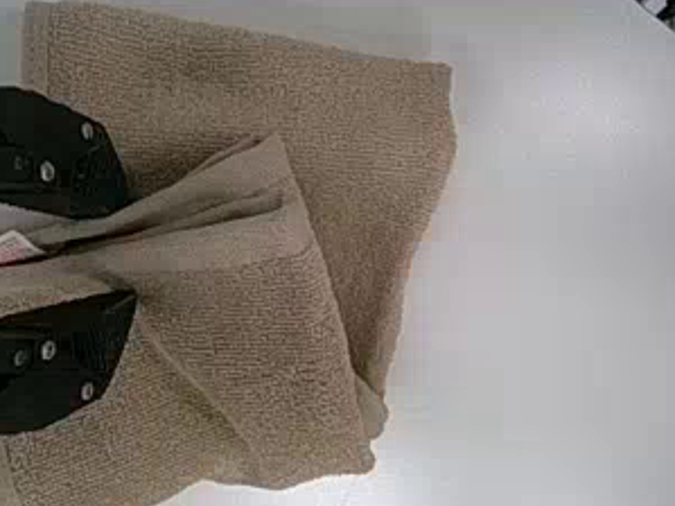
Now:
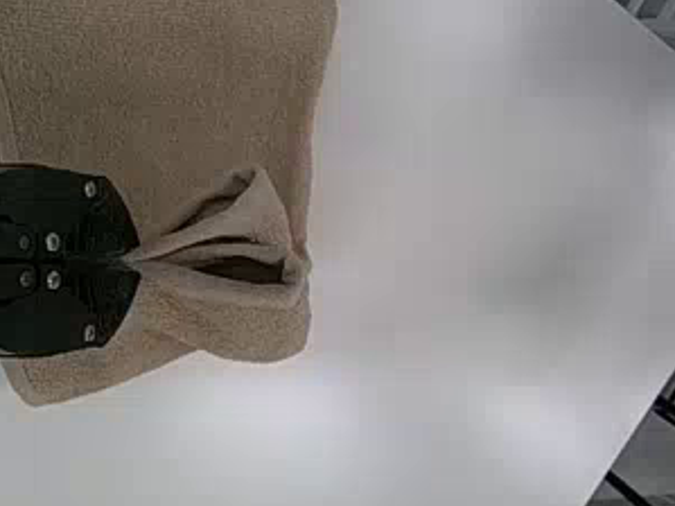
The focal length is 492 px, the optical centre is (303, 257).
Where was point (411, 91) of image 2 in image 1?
[546, 241]
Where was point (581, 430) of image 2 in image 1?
out of view
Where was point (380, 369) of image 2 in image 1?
out of view
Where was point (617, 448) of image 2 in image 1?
out of view
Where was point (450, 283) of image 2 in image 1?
[565, 464]
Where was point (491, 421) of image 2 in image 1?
out of view
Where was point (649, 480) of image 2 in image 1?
out of view
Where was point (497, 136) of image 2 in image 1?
[647, 299]
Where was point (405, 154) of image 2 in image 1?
[528, 312]
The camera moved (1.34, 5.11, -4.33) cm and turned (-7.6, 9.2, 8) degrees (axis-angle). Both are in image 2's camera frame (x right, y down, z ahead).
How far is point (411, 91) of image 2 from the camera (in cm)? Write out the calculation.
Same point in image 1: (546, 241)
Lens distortion: small
Without the rotation = (546, 241) rotated by (7.6, -9.2, -8) degrees = (449, 151)
Parallax in y = 151 - 91 = 60 px
Pixels from centre = 151 - 257 = -106 px
Depth = (focal length * move down - pixels from centre * move ahead) / parallax = (492 * 5.11 - (-106) * (-4.33)) / 60 = (2514.12 - 458.98) / 60 = 2055.14 / 60 = 34.3 cm
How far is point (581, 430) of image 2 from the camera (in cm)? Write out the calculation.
Same point in image 1: out of view, so can't triangulate
Depth ≈ 61.5 cm
